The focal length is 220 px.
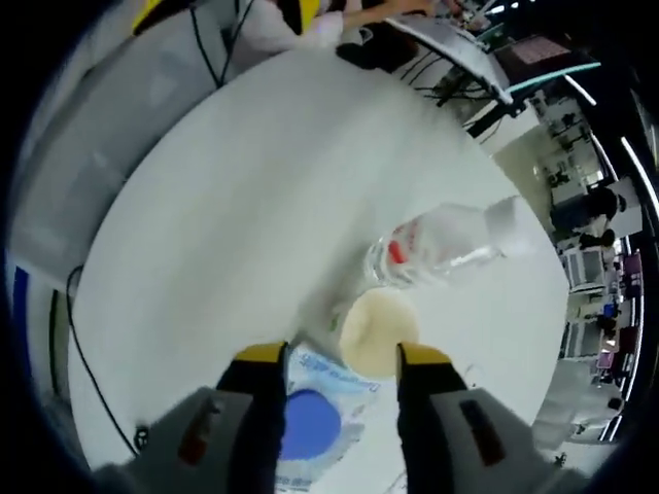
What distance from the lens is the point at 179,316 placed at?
0.566ft

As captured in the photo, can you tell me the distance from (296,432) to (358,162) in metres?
0.337

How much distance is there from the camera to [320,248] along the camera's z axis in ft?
0.756

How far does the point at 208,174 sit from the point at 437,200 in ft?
1.026

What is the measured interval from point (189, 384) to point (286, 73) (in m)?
0.472

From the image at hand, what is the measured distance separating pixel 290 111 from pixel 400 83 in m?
0.271

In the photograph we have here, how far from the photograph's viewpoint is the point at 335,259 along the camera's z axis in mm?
232

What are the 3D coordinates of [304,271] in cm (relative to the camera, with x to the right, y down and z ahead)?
(-3.6, 2.2, 22.1)

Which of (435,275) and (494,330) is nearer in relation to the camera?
(435,275)

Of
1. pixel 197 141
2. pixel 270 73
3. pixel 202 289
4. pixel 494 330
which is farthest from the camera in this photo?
pixel 494 330

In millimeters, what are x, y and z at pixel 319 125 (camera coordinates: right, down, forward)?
(-27, -174, 264)

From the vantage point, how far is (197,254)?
191 millimetres

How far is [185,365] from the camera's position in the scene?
162 millimetres

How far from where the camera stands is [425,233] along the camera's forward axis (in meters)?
0.137

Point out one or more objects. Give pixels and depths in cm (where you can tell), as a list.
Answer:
- cup [377, 329]
- bottle [443, 242]: 12.2 cm

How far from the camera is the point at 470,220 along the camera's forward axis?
111 mm

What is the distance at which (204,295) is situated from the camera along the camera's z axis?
0.186 metres

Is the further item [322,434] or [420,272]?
[322,434]
